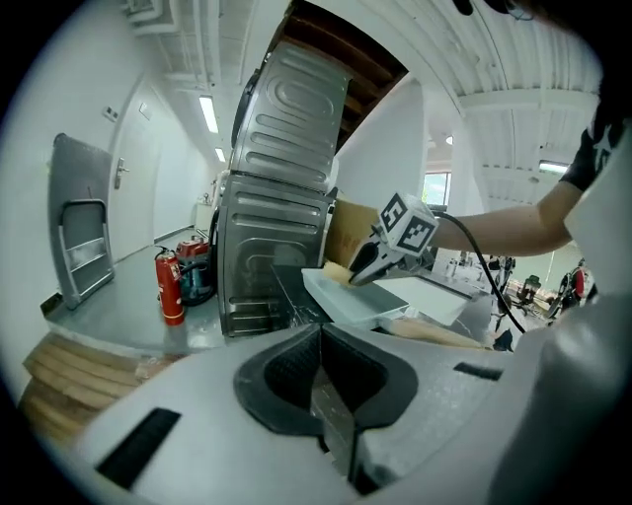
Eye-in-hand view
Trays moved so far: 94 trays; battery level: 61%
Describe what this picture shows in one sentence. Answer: A fisheye view from a gripper with dark jaws shows a white-walled room with stacked grey metal appliances, a folded step stool by a door, and a person's arm near another gripper carrying a cube with black-and-white markers over a pale tray.
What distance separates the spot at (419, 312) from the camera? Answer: approximately 12.0 inches
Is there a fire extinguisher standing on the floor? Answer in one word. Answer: Yes
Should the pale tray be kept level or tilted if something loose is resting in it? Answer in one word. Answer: Level
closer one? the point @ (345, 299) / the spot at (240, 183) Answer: the point @ (345, 299)
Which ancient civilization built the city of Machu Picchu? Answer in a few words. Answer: The Inca
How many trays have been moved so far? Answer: 94 trays
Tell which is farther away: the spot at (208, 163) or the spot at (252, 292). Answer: the spot at (208, 163)
